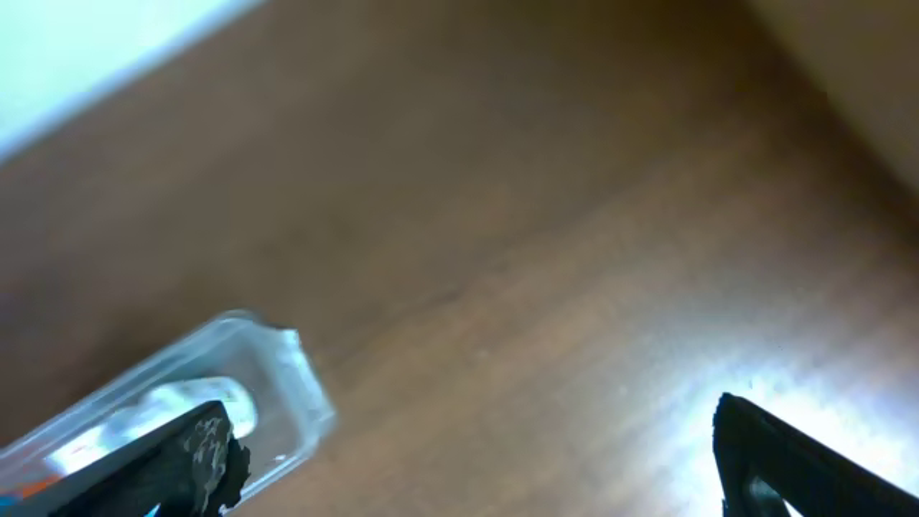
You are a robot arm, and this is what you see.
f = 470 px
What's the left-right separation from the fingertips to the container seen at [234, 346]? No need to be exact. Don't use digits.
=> left: two hundred eight millimetres
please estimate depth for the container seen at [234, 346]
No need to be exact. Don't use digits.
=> four hundred thirty-four millimetres
